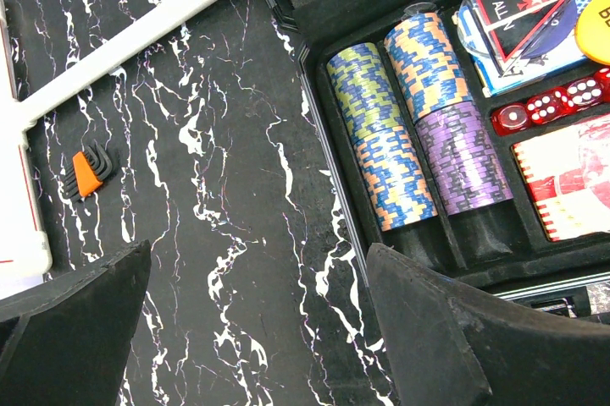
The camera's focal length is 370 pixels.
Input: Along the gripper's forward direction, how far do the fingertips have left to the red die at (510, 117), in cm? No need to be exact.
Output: 12 cm
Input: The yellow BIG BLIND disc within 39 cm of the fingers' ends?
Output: yes
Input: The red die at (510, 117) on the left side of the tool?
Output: no
